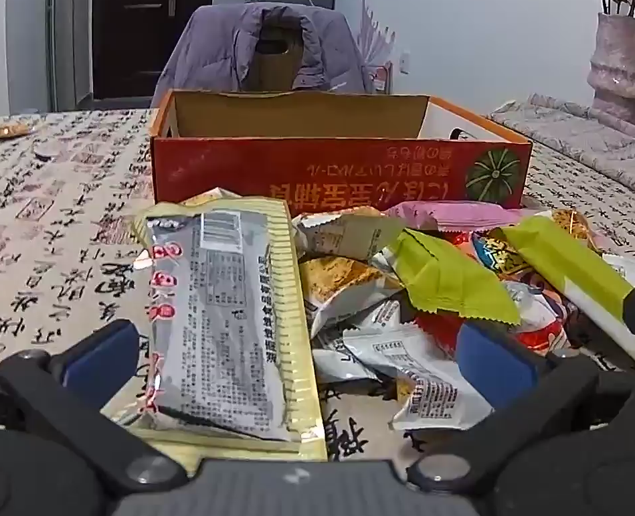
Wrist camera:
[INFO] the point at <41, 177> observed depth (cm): 46
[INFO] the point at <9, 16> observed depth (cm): 220
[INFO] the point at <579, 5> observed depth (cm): 99
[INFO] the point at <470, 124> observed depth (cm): 52
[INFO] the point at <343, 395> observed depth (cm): 23
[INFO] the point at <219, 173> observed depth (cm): 37
